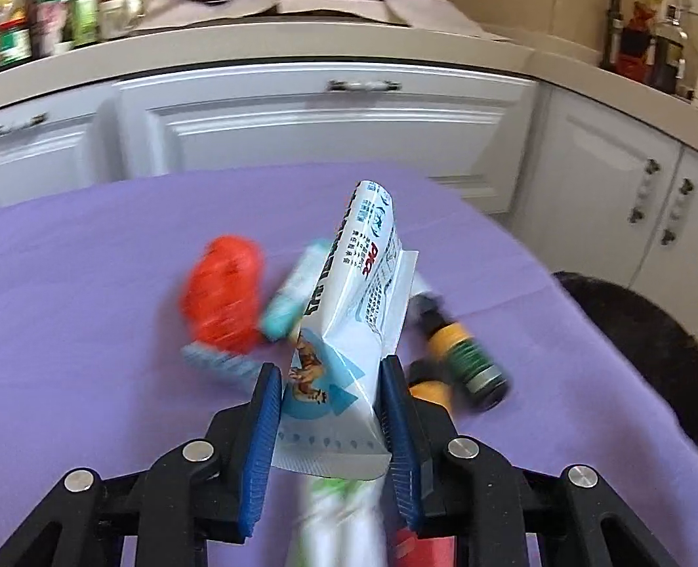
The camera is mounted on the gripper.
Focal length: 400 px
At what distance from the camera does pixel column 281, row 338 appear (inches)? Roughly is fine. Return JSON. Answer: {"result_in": 9}
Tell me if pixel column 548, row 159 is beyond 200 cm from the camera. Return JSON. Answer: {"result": false}
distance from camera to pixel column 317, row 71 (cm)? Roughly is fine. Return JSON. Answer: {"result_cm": 56}
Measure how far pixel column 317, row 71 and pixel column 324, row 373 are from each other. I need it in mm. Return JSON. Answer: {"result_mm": 580}
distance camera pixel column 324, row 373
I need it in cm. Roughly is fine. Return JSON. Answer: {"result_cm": 11}
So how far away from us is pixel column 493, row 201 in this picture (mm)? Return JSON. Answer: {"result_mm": 844}
